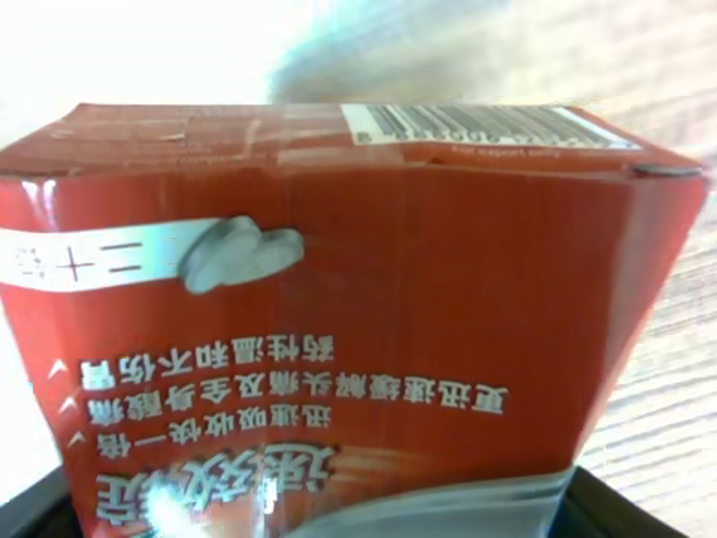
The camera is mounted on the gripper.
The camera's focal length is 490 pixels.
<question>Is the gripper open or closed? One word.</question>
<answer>Open</answer>
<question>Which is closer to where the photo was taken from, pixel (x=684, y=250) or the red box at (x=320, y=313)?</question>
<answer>the red box at (x=320, y=313)</answer>
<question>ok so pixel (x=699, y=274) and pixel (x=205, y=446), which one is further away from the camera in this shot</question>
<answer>pixel (x=699, y=274)</answer>
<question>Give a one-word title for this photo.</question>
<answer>Packaging</answer>
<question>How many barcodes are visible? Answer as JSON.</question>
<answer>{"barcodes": 1}</answer>
